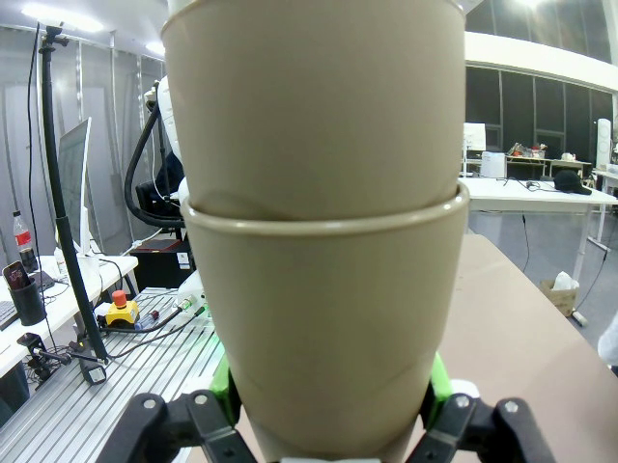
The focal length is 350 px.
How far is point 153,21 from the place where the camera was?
3024 millimetres

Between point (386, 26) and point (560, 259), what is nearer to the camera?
point (386, 26)

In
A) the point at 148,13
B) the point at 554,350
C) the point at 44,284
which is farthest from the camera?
the point at 148,13

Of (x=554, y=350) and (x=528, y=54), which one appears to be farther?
(x=528, y=54)

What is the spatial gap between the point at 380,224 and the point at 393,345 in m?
0.031

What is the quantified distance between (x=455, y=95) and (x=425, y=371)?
0.243ft

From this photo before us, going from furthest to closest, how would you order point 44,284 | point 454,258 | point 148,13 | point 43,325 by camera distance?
point 148,13
point 44,284
point 43,325
point 454,258

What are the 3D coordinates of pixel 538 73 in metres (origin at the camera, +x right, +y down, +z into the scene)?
(4.484, -3.314, 5.108)

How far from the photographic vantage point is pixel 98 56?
2832mm

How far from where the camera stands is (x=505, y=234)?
3764mm

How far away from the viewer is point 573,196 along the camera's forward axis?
1.592m

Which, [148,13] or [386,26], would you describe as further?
[148,13]

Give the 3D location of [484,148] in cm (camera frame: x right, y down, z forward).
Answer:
(266.5, -144.6, 465.2)

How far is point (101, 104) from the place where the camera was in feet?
9.984

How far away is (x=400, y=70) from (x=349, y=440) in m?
0.096

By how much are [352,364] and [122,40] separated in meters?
4.491

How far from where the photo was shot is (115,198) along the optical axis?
3456mm

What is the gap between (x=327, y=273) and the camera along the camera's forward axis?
66 mm

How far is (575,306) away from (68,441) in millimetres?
2946

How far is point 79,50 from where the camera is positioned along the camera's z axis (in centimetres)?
249.9

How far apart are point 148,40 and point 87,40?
108.0 cm

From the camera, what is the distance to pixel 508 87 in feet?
17.552

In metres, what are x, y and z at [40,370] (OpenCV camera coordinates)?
(-0.629, 0.300, 0.591)
